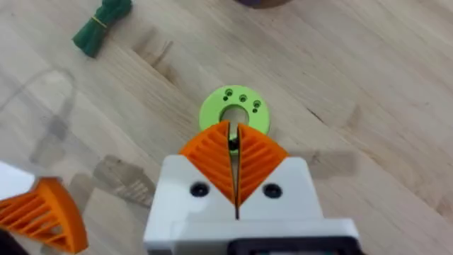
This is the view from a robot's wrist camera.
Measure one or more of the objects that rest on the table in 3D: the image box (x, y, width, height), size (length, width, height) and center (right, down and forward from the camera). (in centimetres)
green ring: [199, 85, 71, 50], [8.7, 5.8, 2.0], [1.0, -2.3, 33.5] cm

